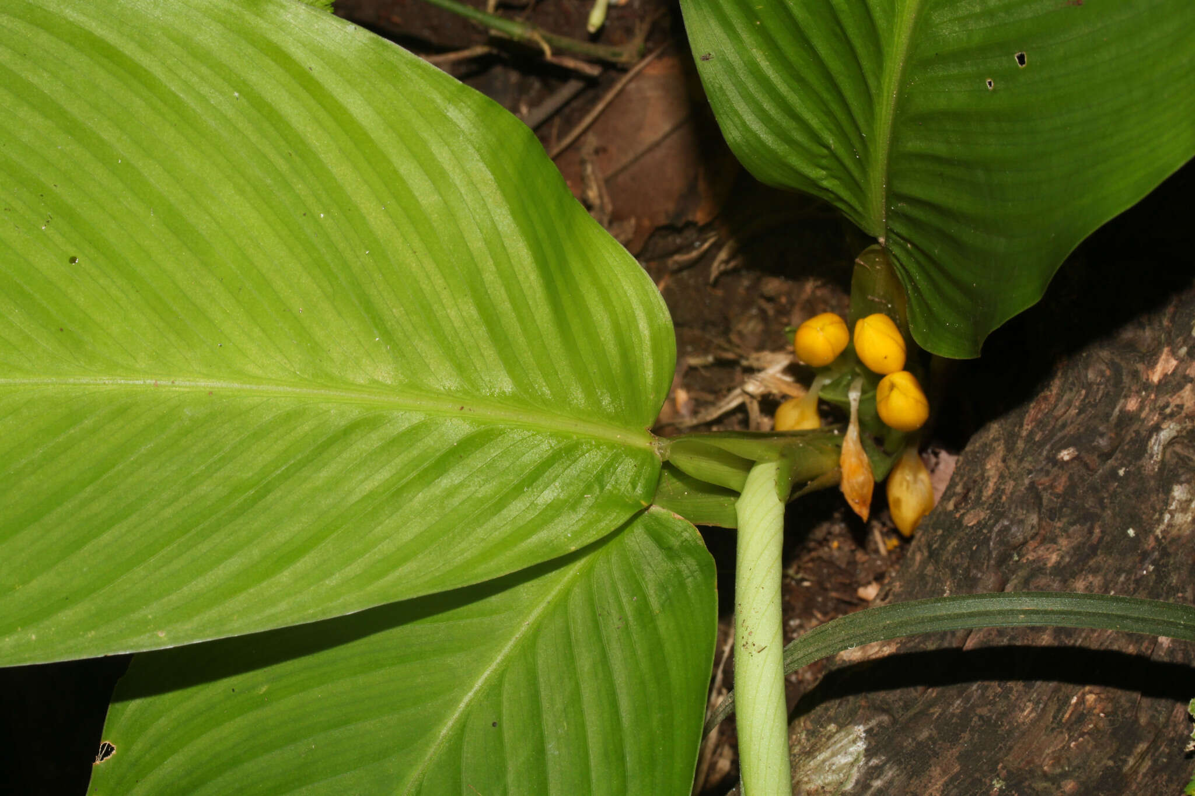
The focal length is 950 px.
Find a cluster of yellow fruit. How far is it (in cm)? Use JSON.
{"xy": [889, 408], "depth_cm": 18.5}
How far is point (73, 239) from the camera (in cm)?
15.9
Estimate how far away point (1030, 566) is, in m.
0.179
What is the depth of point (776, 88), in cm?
17.3
